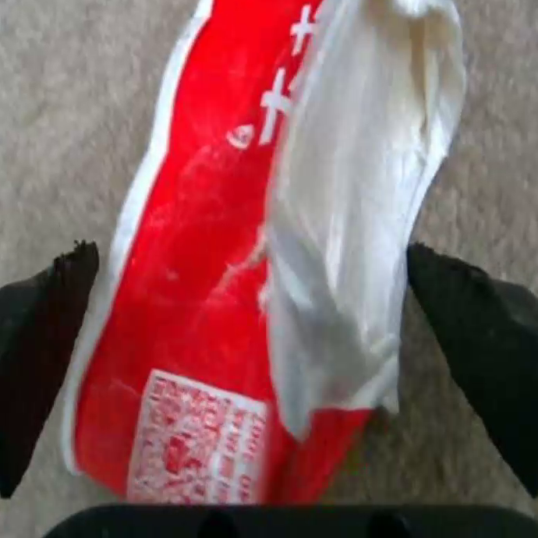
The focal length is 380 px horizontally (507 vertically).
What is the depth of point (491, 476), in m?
0.10
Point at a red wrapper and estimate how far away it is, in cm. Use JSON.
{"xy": [199, 288], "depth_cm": 10.1}
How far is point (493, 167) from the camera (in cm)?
11.8
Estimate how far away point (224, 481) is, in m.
0.09
